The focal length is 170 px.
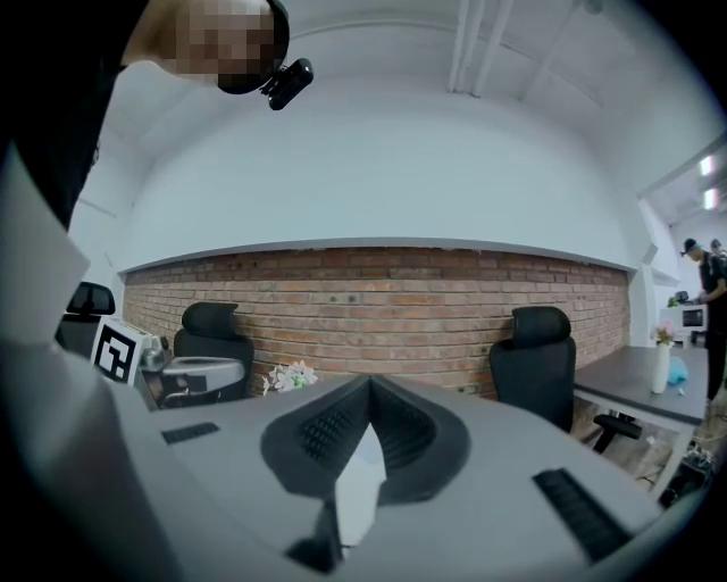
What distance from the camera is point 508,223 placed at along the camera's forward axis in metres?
0.61

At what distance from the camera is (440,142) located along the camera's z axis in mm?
714

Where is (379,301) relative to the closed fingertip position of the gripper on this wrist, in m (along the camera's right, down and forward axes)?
(0.058, 0.004, 0.631)

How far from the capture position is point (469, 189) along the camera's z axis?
654 mm

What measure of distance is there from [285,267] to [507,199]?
114.4cm

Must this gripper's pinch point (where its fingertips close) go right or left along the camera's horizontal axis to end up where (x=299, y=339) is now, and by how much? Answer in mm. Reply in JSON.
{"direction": "left", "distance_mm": 310}

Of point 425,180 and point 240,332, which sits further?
point 240,332

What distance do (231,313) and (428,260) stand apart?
3.037ft

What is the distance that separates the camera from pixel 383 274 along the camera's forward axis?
757mm

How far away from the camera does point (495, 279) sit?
71.5 centimetres

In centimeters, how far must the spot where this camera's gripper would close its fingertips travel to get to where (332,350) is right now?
66.5

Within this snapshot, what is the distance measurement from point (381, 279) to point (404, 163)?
57.2 centimetres

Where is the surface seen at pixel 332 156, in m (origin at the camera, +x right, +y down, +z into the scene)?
(-0.184, -0.673, 0.730)

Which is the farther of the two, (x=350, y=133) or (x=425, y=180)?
(x=350, y=133)

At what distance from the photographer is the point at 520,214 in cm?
61.6

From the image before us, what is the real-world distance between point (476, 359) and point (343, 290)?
68.1 centimetres

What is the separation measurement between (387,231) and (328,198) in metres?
0.31

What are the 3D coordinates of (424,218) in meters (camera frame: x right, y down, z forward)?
(0.225, -0.282, 0.641)

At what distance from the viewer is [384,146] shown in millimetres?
725

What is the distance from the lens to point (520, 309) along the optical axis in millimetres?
599

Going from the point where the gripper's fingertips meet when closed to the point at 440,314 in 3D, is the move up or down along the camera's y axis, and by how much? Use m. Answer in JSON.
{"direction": "down", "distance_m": 0.059}

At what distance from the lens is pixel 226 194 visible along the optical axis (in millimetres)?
743

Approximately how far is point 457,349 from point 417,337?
0.626 ft

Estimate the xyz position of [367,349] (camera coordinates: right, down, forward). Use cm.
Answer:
(-0.4, 26.1, 70.7)
